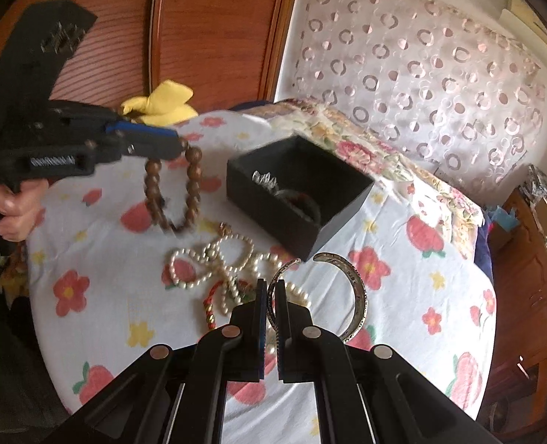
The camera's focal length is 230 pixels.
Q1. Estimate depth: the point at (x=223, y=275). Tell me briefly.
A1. 0.206 metres, roughly.

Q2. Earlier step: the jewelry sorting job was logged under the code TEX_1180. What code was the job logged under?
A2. The job was logged under TEX_1180.

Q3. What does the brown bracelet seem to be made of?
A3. Brown beads, possibly wooden

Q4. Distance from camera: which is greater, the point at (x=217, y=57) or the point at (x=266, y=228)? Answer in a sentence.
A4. The more distant is the point at (x=217, y=57).

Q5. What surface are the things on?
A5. They are on a white cloth with a red and yellow floral print.

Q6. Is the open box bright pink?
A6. No, it's black or dark grey.

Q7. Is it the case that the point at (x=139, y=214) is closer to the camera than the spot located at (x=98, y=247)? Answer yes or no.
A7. no

